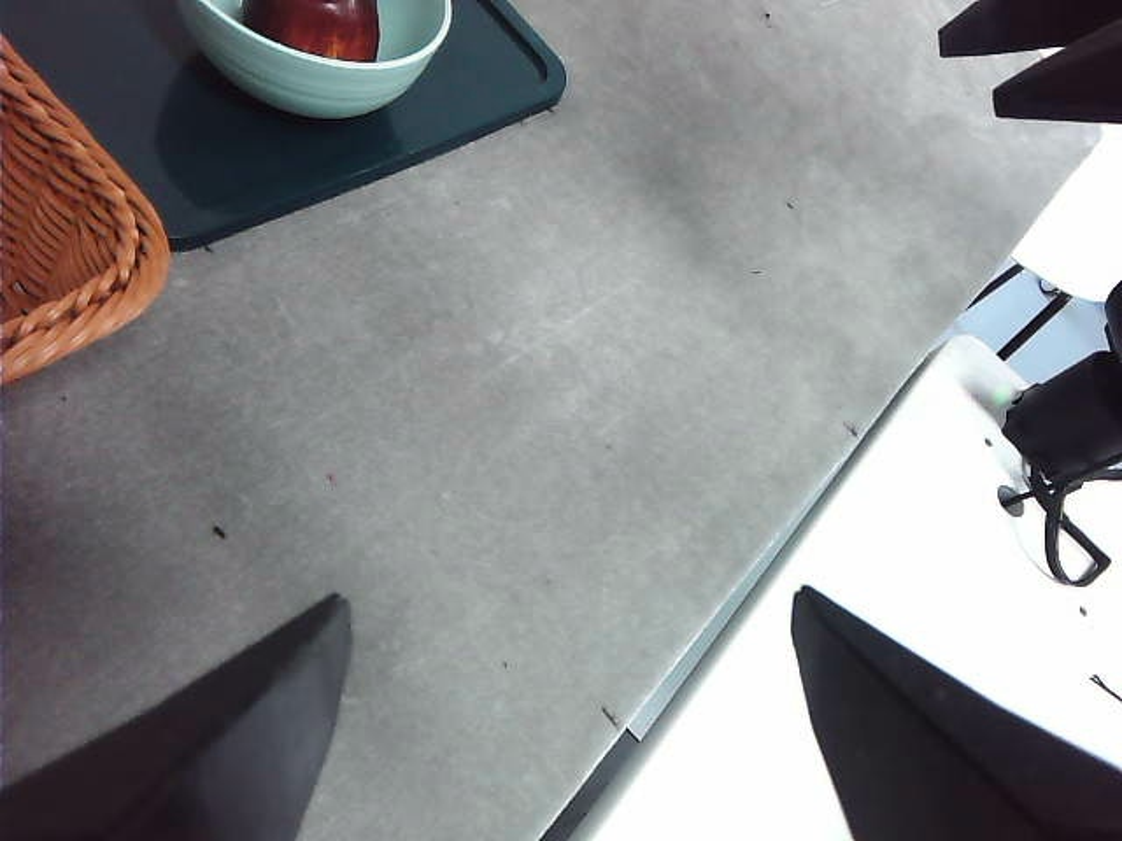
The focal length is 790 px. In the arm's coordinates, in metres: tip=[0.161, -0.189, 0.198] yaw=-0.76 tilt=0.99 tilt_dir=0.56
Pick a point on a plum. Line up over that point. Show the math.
Plum: pixel (318, 27)
Spot straight below the gripper: (382, 793)
Error right in the image ≈ -0.076 m
Error up in the image ≈ 0.280 m
Image right, in the arm's axes = (cos(yaw), sin(yaw)) = (cos(-0.76), sin(-0.76)) = (0.725, -0.689)
Image up, in the arm's axes = (-sin(yaw), cos(yaw)) = (0.689, 0.725)
Move = error right × image right + error up × image up = -0.076 × (0.725, -0.689) + 0.280 × (0.689, 0.725) = (0.138, 0.255) m
Goal = tip + move = (0.161, -0.189) + (0.138, 0.255) = (0.299, 0.066) m
Distance to move = √(0.138² + 0.255²) = 0.290 m
Lined up before moving (within 0.02 m)? 0.290 ≥ 0.02, so no
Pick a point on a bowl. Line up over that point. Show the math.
Bowl: pixel (300, 79)
Spot straight below the gripper: (382, 793)
Error right in the image ≈ -0.077 m
Error up in the image ≈ 0.252 m
Image right, in the arm's axes = (cos(yaw), sin(yaw)) = (cos(-0.76), sin(-0.76)) = (0.725, -0.689)
Image up, in the arm's axes = (-sin(yaw), cos(yaw)) = (0.689, 0.725)
Move = error right × image right + error up × image up = -0.077 × (0.725, -0.689) + 0.252 × (0.689, 0.725) = (0.118, 0.236) m
Goal = tip + move = (0.161, -0.189) + (0.118, 0.236) = (0.279, 0.047) m
Distance to move = √(0.118² + 0.236²) = 0.264 m
Lined up before moving (within 0.02 m)? 0.264 ≥ 0.02, so no
